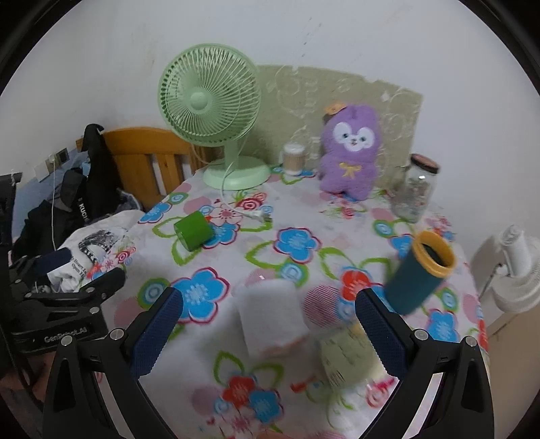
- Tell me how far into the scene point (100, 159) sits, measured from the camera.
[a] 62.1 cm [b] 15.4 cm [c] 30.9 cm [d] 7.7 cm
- a
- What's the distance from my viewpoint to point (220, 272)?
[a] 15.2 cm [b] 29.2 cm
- b
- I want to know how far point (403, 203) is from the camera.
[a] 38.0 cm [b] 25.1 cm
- a
